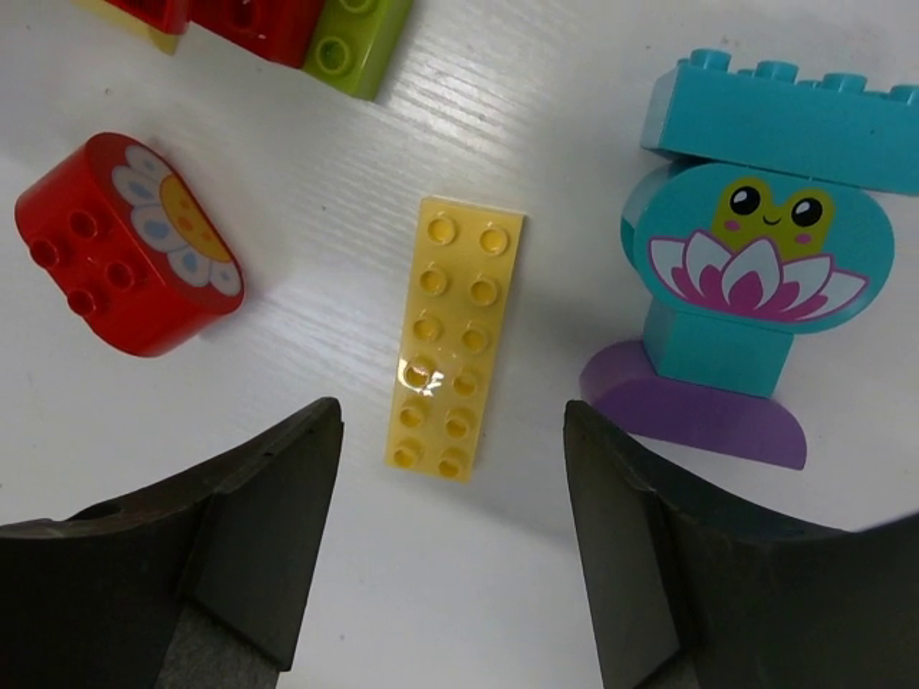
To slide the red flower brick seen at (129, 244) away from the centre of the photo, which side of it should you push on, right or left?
right

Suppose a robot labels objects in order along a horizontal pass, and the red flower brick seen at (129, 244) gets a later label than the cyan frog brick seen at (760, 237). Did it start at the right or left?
right

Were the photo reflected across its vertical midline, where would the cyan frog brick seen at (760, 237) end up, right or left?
left

